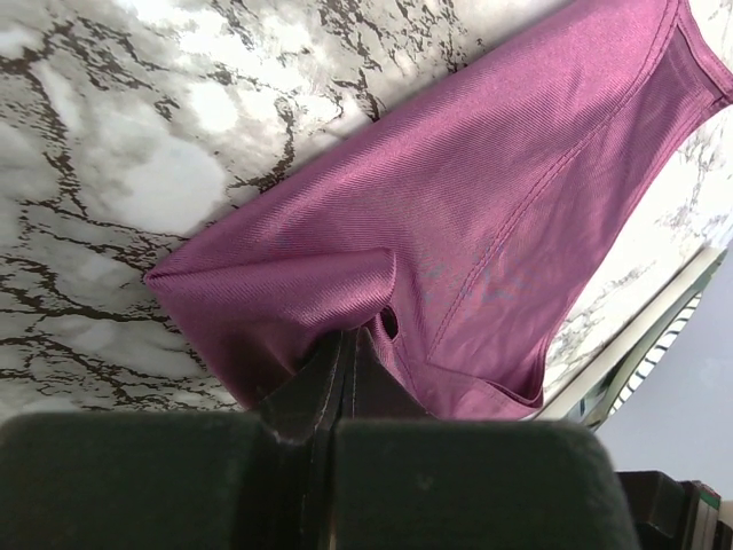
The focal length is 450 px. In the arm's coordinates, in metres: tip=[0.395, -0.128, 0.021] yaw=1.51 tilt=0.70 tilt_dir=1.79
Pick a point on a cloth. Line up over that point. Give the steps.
Cloth: pixel (551, 134)
Spot straight below the gripper: (339, 326)
Error right in the image ≈ 0.094 m
Error up in the image ≈ 0.046 m
Image right, in the arm's axes = (cos(yaw), sin(yaw)) = (cos(1.51), sin(1.51)) = (0.061, 0.998)
Image up, in the arm's axes = (-sin(yaw), cos(yaw)) = (-0.998, 0.061)
Move = error right × image right + error up × image up = 0.094 × (0.061, 0.998) + 0.046 × (-0.998, 0.061) = (-0.040, 0.097) m
New position = tip + move = (0.395, -0.128) + (-0.040, 0.097) = (0.355, -0.031) m
Length of the move = √((-0.040)² + 0.097²) = 0.105 m
Lined up before moving (within 0.02 m)? 0.105 ≥ 0.02, so no
